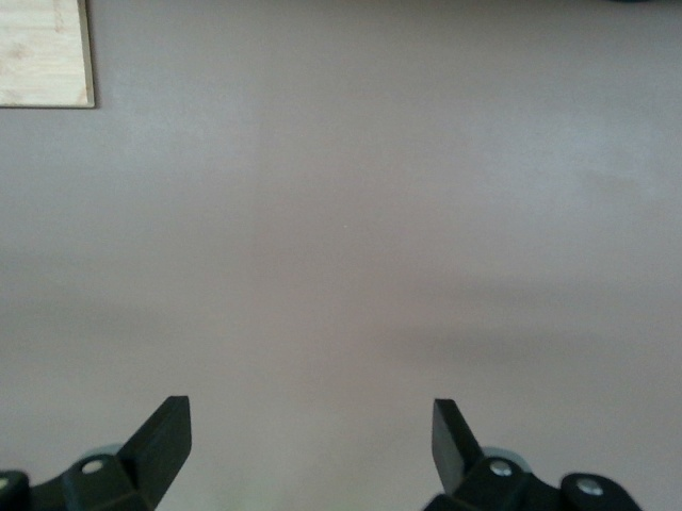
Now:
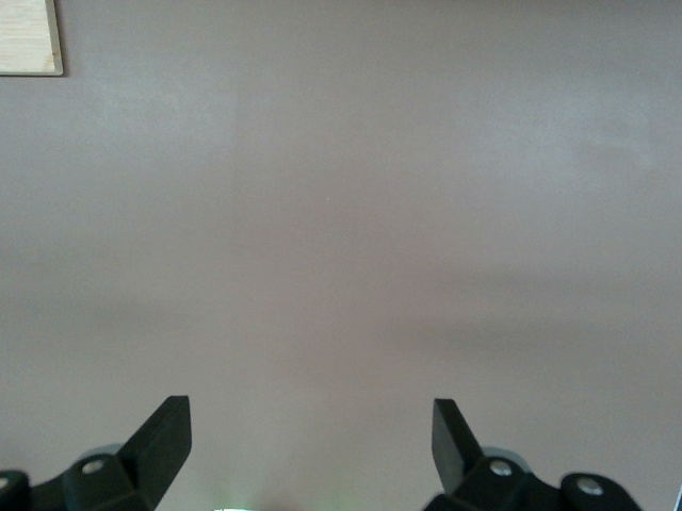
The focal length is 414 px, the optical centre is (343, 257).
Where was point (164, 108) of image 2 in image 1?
[189, 138]
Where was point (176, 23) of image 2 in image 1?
[203, 60]
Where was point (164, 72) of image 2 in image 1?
[190, 105]
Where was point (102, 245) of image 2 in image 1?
[125, 268]
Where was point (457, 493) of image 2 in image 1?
on the gripper
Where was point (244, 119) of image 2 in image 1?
[266, 150]
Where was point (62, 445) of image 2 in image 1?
hidden
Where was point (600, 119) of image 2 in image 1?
[605, 152]
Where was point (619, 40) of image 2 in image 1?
[622, 79]
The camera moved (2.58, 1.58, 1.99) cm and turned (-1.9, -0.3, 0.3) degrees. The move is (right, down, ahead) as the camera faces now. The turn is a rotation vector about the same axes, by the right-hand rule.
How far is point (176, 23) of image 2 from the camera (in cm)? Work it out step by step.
Match in image 1: (203, 60)
Lens distortion: small
Without the rotation = (203, 60) rotated by (1.9, 0.3, -0.3) degrees = (202, 44)
Parallax in x = 202 − 176 = 26 px
Pixels from centre = 202 − 343 = -141 px
Depth = (focal length × move right − pixels from centre × move ahead) / parallax = (414 × 2.58 − (-141) × 1.99) / 26 = (1068.12 − (-280.59)) / 26 = 1348.71 / 26 = 51.9 cm
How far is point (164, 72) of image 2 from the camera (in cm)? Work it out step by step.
Match in image 1: (190, 105)
Lens distortion: small
Without the rotation = (190, 105) rotated by (1.9, 0.3, -0.3) degrees = (190, 90)
Parallax in x = 190 − 164 = 26 px
Pixels from centre = 190 − 343 = -153 px
Depth = (focal length × move right − pixels from centre × move ahead) / parallax = (414 × 2.58 − (-153) × 1.99) / 26 = (1068.12 − (-304.47)) / 26 = 1372.59 / 26 = 52.8 cm
